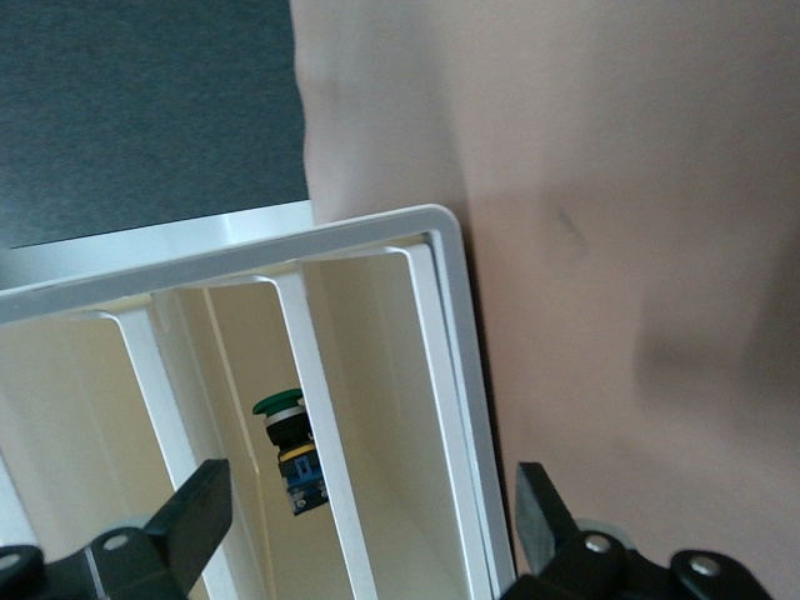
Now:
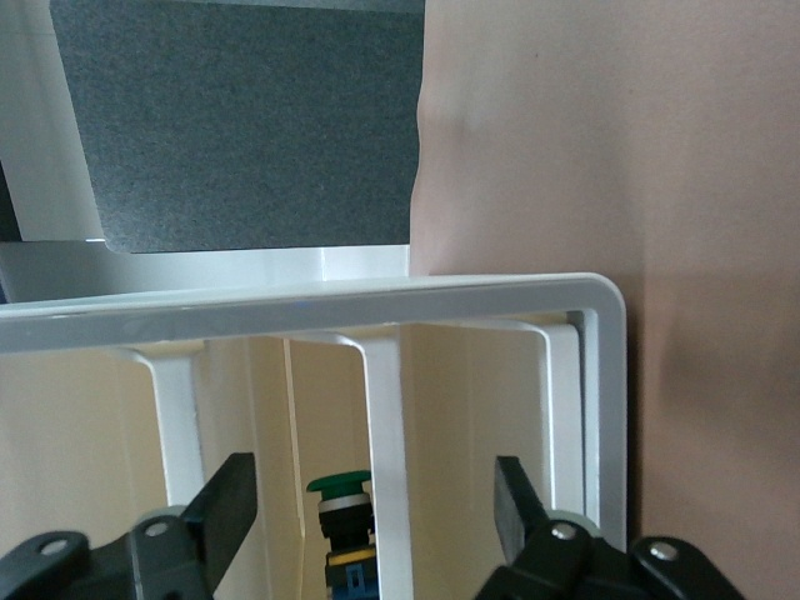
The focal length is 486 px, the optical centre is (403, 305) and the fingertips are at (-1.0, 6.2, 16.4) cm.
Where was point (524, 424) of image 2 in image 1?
[407, 333]
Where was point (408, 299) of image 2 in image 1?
[304, 240]
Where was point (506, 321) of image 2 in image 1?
[379, 248]
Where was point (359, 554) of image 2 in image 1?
[303, 448]
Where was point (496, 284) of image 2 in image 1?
[369, 220]
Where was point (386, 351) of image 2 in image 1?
[294, 282]
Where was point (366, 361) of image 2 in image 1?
[280, 291]
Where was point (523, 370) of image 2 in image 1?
[398, 286]
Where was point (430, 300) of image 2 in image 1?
[318, 240]
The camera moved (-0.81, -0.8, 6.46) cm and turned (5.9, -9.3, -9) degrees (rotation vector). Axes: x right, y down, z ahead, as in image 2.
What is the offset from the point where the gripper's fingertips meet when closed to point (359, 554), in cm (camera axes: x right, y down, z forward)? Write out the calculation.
Match in image 1: (303, 448)
Lens distortion: small
Without the rotation = (303, 448) rotated by (-5.9, 9.3, 9) degrees = (356, 488)
Parallax in y = 488 - 554 = -66 px
Pixels from centre = 488 - 305 = 183 px
Depth = (focal length × move down - pixels from centre × move ahead) / parallax = (486 × (-0.8) - 183 × 6.46) / (-66) = (-388.8 - 1182.18) / (-66) = -1570.98 / (-66) = 23.8 cm
Right of the camera = (x - centre x) × depth / focal length = (359 - 403) × 23.8 / 486 = -2.2 cm
Down from the camera = (y - centre y) × depth / focal length = (554 - 305) × 23.8 / 486 = 12.2 cm
Offset = (right, down, depth) - fingertips = (-2.2, 12.2, 23.8) - (-1.0, 6.2, 16.4) = (-1.2, 6.0, 7.4) cm
Between the fingers? no
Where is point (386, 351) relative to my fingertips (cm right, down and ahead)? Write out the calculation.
Match in image 1: (294, 282)
Lens distortion: small
Without the rotation = (294, 282) rotated by (-5.9, 9.3, 9) degrees = (375, 322)
Parallax in y = 322 - 351 = -29 px
Pixels from centre = 322 - 305 = 17 px
Depth = (focal length × move down - pixels from centre × move ahead) / parallax = (486 × (-0.8) - 17 × 6.46) / (-29) = (-388.8 - 109.82) / (-29) = -498.62 / (-29) = 17.2 cm
Right of the camera = (x - centre x) × depth / focal length = (386 - 403) × 17.2 / 486 = -0.6 cm
Down from the camera = (y - centre y) × depth / focal length = (351 - 305) × 17.2 / 486 = 1.6 cm
Offset = (right, down, depth) - fingertips = (-0.6, 1.6, 17.2) - (-1.0, 6.2, 16.4) = (0.4, -4.6, 0.8) cm
Between the fingers? no
